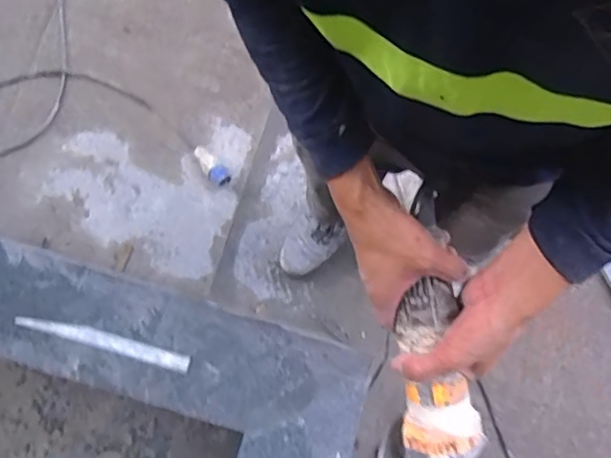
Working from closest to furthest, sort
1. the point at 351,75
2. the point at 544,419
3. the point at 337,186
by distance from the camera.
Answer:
1. the point at 351,75
2. the point at 337,186
3. the point at 544,419

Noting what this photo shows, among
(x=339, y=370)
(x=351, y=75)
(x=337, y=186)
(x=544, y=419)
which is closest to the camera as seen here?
(x=351, y=75)

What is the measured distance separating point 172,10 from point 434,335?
4.364 feet

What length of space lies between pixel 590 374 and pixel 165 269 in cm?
112.8

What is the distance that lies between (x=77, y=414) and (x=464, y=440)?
1.303 m

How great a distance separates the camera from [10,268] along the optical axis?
999 mm

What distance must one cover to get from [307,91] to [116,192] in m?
1.129

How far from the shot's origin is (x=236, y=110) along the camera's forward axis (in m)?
1.539

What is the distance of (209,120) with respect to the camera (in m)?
1.534

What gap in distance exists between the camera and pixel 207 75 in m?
1.552

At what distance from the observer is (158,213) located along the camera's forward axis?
1.479 metres

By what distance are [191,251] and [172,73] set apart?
481 millimetres

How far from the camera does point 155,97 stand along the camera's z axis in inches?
60.52

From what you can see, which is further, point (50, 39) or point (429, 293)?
point (50, 39)

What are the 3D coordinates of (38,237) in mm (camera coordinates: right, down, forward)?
(-674, 22, 1470)

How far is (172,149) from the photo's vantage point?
59.61 inches

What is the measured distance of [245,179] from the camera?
1.496 meters

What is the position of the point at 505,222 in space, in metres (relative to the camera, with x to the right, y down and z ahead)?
(0.250, -0.008, 0.723)

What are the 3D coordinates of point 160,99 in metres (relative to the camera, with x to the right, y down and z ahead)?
(-0.383, -0.341, 1.536)

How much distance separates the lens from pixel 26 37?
5.091 ft

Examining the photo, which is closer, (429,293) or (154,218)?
(429,293)

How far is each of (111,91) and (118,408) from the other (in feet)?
2.791

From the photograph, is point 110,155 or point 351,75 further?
point 110,155
